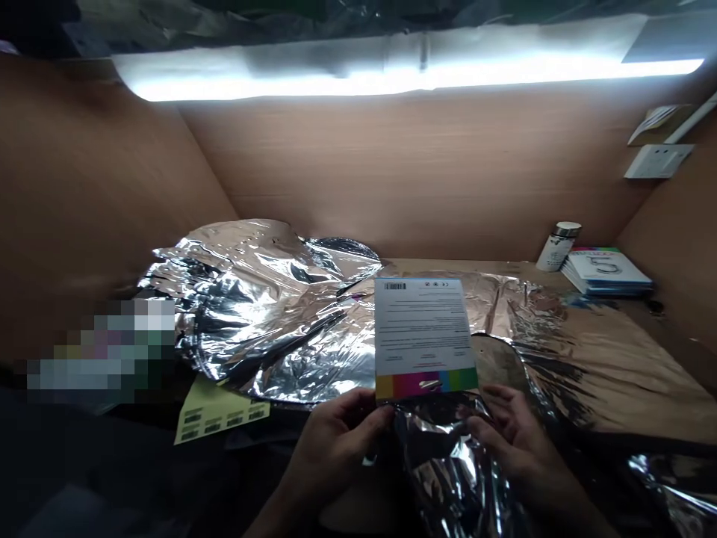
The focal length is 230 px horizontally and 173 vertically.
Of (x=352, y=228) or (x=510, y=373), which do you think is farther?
(x=352, y=228)

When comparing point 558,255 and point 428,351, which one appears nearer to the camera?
point 428,351

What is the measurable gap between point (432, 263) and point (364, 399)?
1.870 ft

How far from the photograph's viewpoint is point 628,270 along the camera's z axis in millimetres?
461

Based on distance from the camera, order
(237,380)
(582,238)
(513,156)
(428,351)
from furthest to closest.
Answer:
(582,238) → (513,156) → (237,380) → (428,351)

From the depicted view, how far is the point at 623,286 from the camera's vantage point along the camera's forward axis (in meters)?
0.457

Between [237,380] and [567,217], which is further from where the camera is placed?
[567,217]

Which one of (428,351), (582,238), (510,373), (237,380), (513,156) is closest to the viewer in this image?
(428,351)

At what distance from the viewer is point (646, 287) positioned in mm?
449

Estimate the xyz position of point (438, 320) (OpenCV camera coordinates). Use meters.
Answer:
(0.115, 0.097, 0.316)

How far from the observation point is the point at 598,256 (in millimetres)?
531

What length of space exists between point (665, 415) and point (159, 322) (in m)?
0.821

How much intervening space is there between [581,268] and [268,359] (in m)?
0.783

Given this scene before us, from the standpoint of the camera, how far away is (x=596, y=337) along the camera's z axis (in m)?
0.399

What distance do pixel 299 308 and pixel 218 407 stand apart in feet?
0.851

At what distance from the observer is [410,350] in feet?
0.984

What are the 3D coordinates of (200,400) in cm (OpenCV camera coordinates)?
(-25.4, 29.2, 45.5)

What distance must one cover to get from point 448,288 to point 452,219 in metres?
0.446

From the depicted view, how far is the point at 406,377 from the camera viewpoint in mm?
287

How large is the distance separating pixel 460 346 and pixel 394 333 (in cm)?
9.6

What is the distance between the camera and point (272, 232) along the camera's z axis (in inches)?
30.02

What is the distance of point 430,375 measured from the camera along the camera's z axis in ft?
0.943

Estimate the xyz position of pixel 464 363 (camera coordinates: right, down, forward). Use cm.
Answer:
(14.4, 16.9, 29.4)
